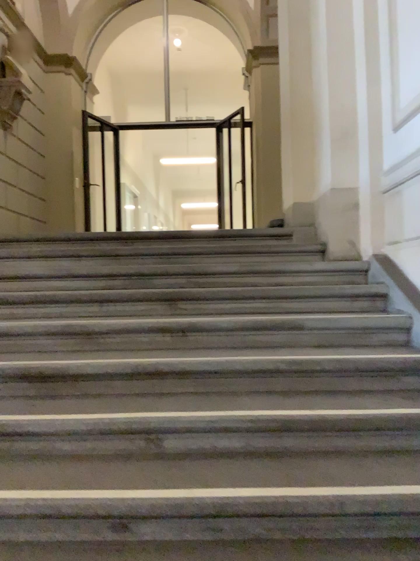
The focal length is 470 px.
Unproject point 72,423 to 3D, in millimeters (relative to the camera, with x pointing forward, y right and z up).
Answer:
(1710, -505, -524)

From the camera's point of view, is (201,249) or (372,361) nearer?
(372,361)

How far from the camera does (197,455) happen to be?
165 cm

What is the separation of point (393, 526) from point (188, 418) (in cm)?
74

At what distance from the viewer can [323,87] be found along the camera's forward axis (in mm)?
3148

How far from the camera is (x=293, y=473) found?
1513mm

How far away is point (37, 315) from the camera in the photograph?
248 centimetres

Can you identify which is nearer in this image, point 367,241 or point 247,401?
point 247,401

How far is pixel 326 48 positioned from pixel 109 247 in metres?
2.01

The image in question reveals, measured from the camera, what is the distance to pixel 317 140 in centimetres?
331

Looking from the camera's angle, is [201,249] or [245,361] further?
[201,249]

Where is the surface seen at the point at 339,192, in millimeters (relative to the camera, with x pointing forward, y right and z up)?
(3062, 837, 560)

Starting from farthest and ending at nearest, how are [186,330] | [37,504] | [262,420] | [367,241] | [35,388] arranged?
[367,241] > [186,330] > [35,388] > [262,420] > [37,504]

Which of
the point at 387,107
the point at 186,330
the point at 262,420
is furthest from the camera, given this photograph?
the point at 387,107

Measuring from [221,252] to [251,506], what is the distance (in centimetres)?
208

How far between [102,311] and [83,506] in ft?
4.19

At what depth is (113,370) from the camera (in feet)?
6.77

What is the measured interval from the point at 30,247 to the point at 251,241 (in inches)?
62.4

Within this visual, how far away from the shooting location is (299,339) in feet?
7.41

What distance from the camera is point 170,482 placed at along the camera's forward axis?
4.78ft

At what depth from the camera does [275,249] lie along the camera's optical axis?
330 cm

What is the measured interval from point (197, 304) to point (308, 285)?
26.6 inches

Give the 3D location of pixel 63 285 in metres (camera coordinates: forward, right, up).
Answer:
(2.77, -0.87, -0.04)
